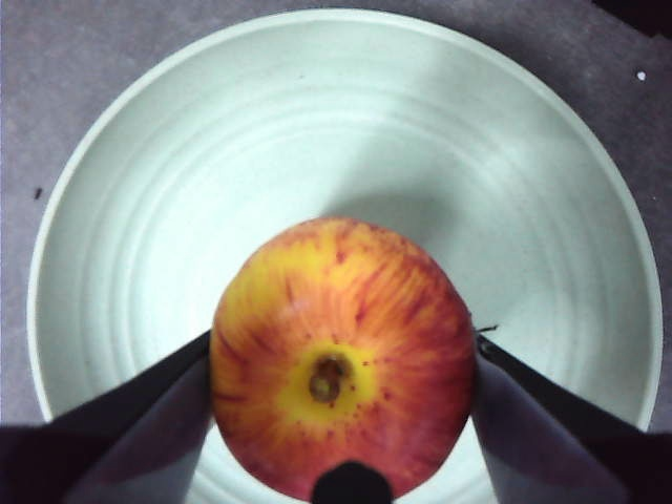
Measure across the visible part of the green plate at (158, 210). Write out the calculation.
Physical span: about 18.4 cm
Opposite edges: (48, 211), (641, 220)
Span in the image = sqrt((641 - 48)^2 + (220 - 211)^2) = 593 px
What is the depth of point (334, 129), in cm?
16.3
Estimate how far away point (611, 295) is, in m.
0.15
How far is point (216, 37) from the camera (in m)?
0.14
